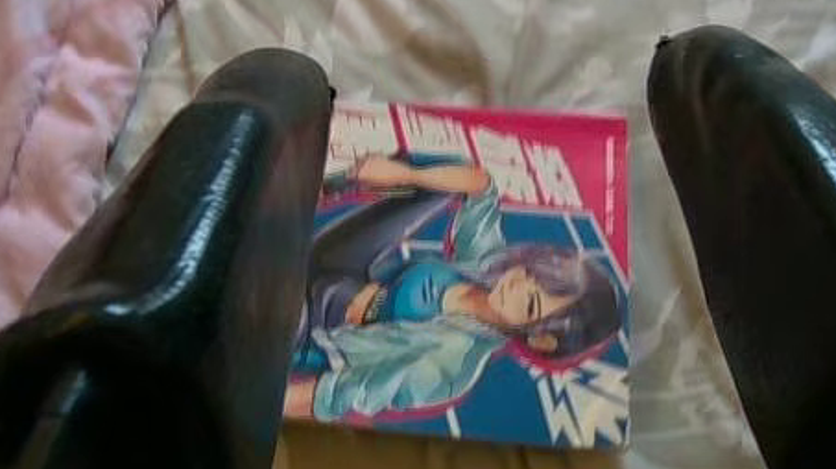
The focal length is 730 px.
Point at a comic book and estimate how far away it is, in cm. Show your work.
Position in the image: (467, 276)
Edge pixels: (455, 437), (474, 109)
Apparent span = √((474 - 455)² + (437 - 109)²) = 329 px
True span ≈ 14.7 cm
Distance from the camera = focal length · true span / apparent span = 730 · 14.7 / 329 = 32.6 cm
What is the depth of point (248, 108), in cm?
7.1
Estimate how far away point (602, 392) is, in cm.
27.6
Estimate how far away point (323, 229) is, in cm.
31.8
